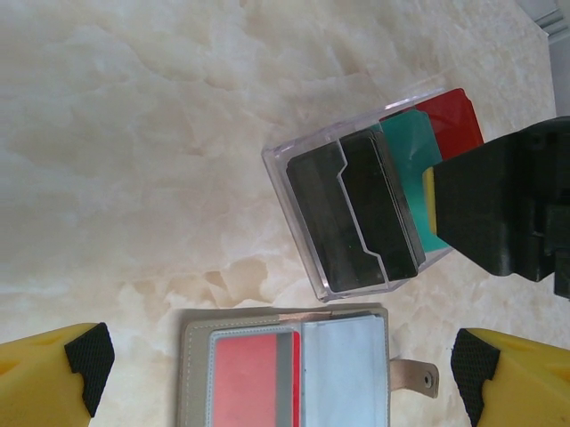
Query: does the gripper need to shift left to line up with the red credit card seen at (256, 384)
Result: Yes
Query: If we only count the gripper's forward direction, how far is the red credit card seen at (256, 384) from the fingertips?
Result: 5.9 centimeters forward.
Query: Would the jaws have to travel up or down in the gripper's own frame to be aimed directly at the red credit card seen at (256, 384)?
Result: Down.
